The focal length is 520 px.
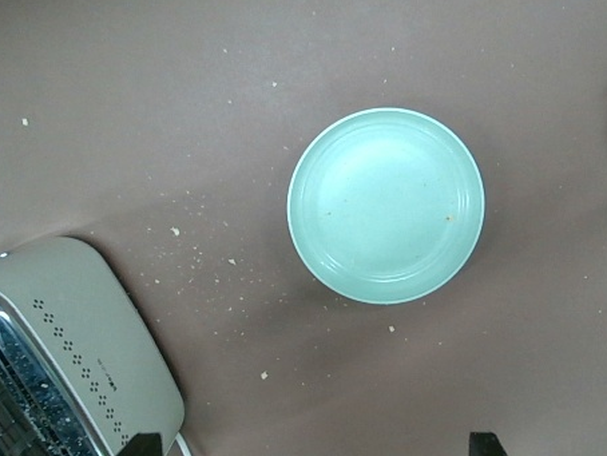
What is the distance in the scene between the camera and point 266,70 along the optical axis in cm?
51.7

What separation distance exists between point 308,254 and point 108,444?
24.3 cm

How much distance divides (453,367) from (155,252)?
1.142ft

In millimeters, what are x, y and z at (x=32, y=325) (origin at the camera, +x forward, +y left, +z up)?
(397, 199, -72)

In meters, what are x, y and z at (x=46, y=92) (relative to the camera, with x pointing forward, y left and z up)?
(0.531, 0.249, 0.131)

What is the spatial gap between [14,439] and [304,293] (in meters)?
0.28

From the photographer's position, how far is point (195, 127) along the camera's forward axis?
0.53 meters

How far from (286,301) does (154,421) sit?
173 millimetres

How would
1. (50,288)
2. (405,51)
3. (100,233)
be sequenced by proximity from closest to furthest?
1. (50,288)
2. (405,51)
3. (100,233)

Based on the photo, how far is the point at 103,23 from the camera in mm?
517

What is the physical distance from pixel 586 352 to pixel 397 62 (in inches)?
15.07

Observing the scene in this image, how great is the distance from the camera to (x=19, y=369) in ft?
1.27

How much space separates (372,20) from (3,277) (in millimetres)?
390

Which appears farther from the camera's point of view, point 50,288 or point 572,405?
point 572,405

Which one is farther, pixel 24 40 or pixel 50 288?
pixel 24 40

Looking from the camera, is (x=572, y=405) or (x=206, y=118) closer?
(x=206, y=118)

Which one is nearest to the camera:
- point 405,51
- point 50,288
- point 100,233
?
point 50,288

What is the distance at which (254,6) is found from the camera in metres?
0.51

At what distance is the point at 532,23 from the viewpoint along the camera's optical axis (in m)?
0.50

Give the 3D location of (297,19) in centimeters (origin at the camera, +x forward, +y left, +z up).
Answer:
(50.7, 0.5, 20.1)

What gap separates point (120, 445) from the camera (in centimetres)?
42.8

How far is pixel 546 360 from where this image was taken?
0.56 m

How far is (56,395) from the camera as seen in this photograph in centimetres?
39.4
